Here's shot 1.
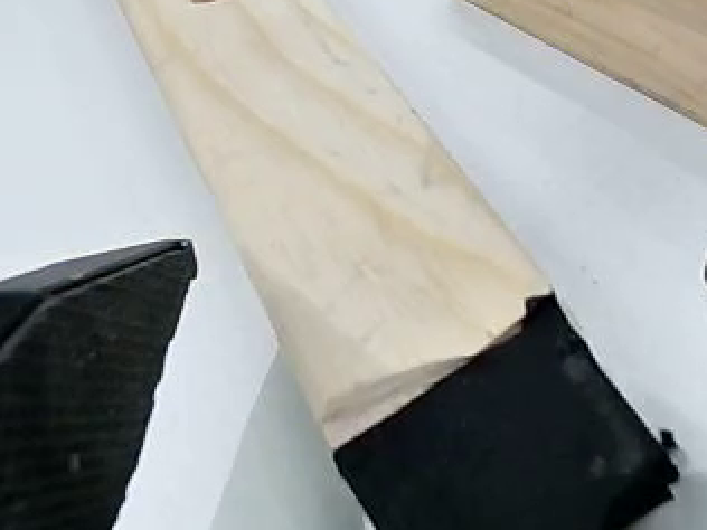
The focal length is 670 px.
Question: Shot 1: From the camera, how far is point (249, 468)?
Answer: Around 111 mm

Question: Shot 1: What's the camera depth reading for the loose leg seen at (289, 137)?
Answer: Around 114 mm

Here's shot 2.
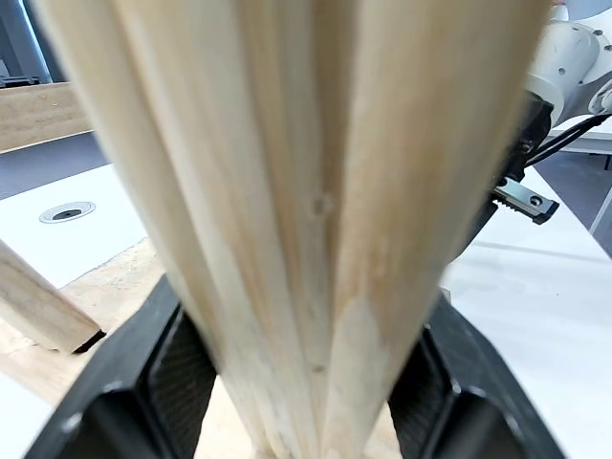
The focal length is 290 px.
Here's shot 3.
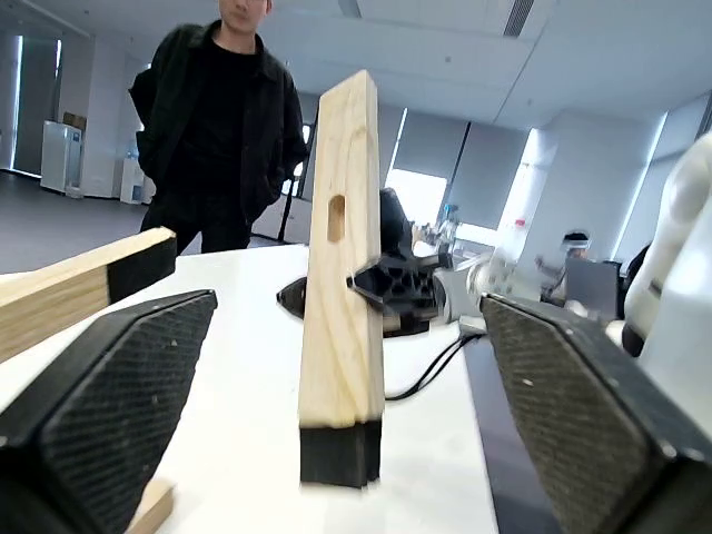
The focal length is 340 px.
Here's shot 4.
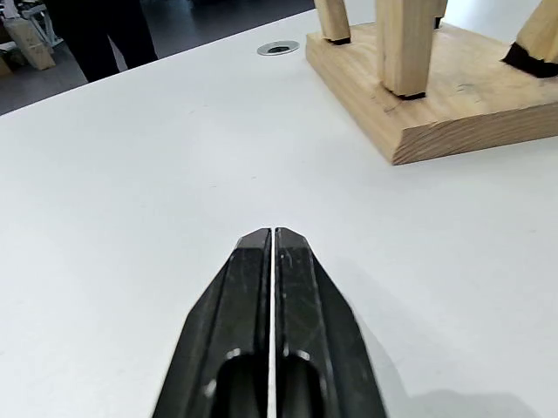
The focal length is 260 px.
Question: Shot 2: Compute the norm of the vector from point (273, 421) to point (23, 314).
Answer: Around 149 mm

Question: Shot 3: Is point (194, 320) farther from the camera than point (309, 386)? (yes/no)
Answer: No

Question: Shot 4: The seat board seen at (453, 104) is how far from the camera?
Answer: Around 161 mm

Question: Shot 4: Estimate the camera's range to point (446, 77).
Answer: Around 185 mm

